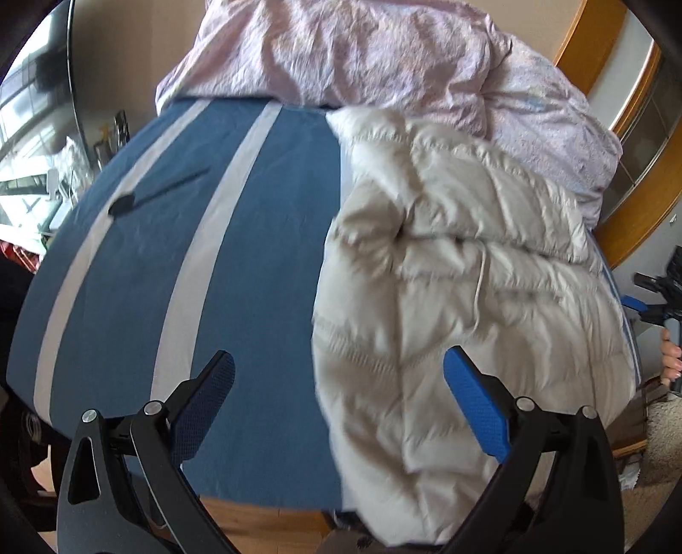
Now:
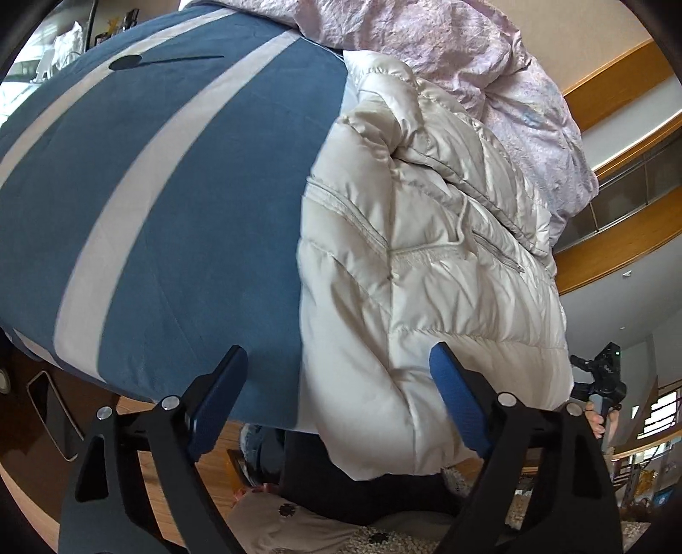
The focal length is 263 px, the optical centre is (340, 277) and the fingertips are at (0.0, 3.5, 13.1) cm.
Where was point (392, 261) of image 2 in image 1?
[403, 377]
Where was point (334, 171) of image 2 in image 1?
[331, 308]
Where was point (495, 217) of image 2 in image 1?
[523, 250]
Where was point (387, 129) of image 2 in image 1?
[382, 218]
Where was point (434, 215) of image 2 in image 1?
[445, 306]
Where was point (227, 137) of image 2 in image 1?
[234, 276]
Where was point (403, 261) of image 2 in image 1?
[414, 372]
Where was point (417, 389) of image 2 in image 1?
[429, 485]
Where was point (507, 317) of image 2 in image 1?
[545, 363]
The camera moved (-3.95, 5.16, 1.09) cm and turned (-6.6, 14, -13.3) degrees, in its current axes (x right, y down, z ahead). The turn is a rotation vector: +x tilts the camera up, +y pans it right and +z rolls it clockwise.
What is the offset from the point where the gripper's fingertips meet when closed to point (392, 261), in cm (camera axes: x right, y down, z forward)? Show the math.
Match in image 1: (403, 377)
Lens distortion: too large to triangulate
Depth ≈ 13.7 cm
Right of the camera = (x − centre x) × depth / focal length = (392 − 340) × 13.7 / 263 = 2.7 cm
Down from the camera = (y − centre y) × depth / focal length = (261 − 277) × 13.7 / 263 = -0.8 cm
From the fingertips = (right, down, depth) − fingertips = (2.7, -0.8, 13.7) − (0.0, 3.5, 13.1) = (2.7, -4.3, 0.6) cm
Would closing now pinch that exact spot? no
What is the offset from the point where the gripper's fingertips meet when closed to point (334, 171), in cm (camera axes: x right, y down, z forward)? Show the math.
Match in image 1: (331, 308)
Lens distortion: small
Without the rotation = (331, 308) rotated by (6.6, -14, 13.3) degrees = (262, 268)
Disparity in y = 268 − 171 = 97 px
Pixels from centre = 268 − 277 = -9 px
Depth = (focal length × move down − pixels from centre × move ahead) / disparity = (263 × 5.16 − (-9) × 1.09) / 97 = (1357.08 − (-9.81)) / 97 = 1366.89 / 97 = 14.1 cm
Right of the camera ≈ -0.3 cm
Down from the camera ≈ -6.0 cm
From the fingertips = (right, down, depth) − fingertips = (-0.3, -6.0, 14.1) − (0.0, 3.5, 13.1) = (-0.3, -9.5, 1.0) cm
Would closing now pinch that exact spot? no
